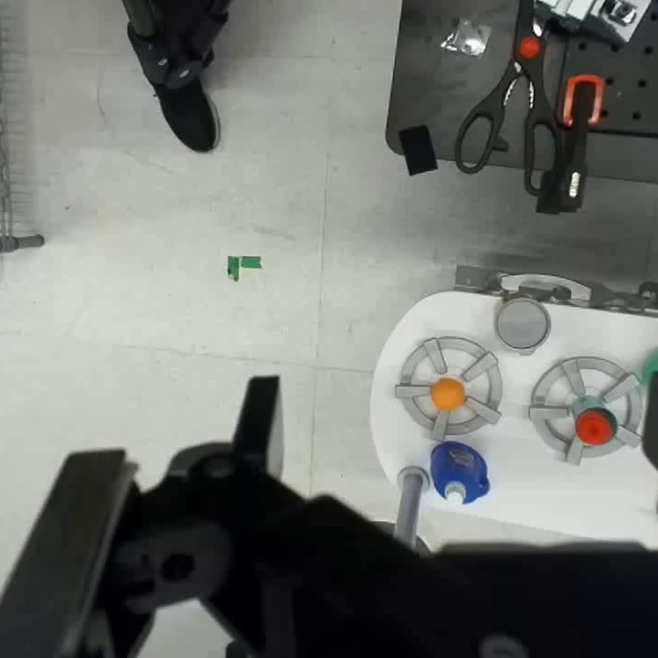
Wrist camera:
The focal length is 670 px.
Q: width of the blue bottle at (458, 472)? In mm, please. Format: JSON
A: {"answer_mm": 71}
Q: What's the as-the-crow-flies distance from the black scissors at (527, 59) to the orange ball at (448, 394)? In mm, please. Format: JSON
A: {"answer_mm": 424}
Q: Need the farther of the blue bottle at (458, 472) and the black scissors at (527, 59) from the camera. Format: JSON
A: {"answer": "blue bottle"}
